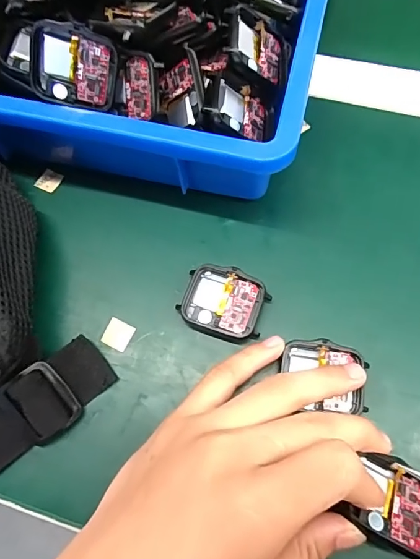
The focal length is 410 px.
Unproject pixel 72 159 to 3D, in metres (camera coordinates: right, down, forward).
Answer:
(-0.096, -0.084, 0.289)

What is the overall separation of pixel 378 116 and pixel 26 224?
0.238 m

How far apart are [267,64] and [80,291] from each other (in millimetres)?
173

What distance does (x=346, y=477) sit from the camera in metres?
0.159

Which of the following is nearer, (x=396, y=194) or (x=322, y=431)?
(x=322, y=431)

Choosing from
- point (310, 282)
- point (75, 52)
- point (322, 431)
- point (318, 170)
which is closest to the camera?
point (322, 431)

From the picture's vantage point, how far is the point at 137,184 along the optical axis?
0.281m

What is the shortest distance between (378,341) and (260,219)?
10.2cm

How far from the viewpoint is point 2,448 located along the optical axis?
0.217m

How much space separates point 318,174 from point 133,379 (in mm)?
175

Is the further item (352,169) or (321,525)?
(352,169)

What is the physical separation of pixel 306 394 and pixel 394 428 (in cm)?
6.0

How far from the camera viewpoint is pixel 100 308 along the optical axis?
9.81 inches

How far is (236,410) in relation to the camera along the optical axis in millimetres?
186

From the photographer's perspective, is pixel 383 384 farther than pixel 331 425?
Yes

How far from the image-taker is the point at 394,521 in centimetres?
18.8

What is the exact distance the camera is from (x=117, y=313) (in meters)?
0.247

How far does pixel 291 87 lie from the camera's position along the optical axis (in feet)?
0.724

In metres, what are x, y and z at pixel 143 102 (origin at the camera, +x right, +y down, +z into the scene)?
(-0.036, -0.096, 0.222)

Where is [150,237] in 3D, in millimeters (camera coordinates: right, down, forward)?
(-38, -27, 268)

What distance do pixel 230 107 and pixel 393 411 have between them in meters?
0.183

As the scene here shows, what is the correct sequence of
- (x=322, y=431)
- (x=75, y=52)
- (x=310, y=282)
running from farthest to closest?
(x=310, y=282), (x=75, y=52), (x=322, y=431)

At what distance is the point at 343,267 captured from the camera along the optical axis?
9.72 inches
